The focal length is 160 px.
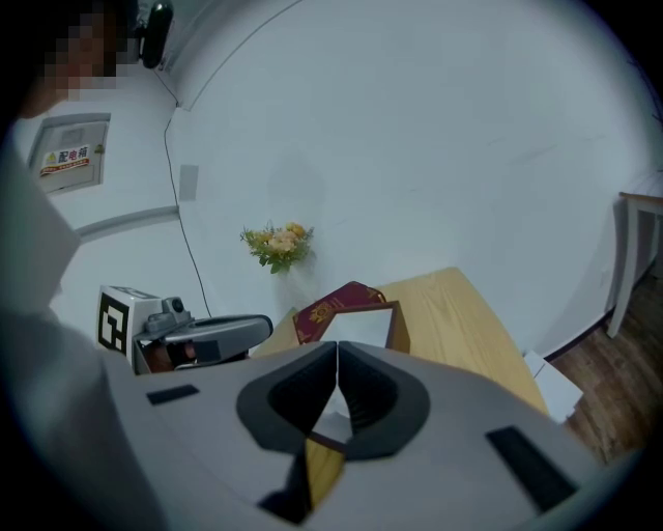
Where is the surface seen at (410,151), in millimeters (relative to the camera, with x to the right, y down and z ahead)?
(198, -286, 324)

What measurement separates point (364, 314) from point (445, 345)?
5.67 inches

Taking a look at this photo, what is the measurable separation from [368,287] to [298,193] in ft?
1.188

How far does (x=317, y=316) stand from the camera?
385 mm

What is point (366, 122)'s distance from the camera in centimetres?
33.4

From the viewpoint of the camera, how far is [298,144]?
1.379 ft

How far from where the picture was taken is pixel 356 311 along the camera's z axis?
0.258 metres

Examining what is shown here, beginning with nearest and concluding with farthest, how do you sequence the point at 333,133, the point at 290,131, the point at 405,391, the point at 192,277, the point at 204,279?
the point at 405,391
the point at 333,133
the point at 290,131
the point at 192,277
the point at 204,279

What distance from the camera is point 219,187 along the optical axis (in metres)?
0.595

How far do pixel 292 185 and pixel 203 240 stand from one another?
68.1 centimetres

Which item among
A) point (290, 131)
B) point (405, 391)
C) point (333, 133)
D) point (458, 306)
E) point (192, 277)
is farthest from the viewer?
point (192, 277)

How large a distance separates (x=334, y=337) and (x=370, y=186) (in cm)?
37.9

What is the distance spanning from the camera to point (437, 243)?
0.374 m

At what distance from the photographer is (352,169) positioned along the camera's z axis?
1.294ft

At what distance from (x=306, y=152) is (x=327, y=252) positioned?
12.77 inches

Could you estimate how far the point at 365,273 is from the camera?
479 mm

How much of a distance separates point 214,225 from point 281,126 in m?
0.564

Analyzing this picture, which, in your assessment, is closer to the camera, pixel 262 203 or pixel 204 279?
pixel 262 203

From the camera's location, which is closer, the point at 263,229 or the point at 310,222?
the point at 310,222

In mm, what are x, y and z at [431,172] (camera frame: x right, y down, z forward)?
(248, -231, 323)

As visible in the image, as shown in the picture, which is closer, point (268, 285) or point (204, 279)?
point (268, 285)

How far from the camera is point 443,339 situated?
21.2 centimetres

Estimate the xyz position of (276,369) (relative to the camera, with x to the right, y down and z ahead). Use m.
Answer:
(-0.027, 0.049, 0.063)
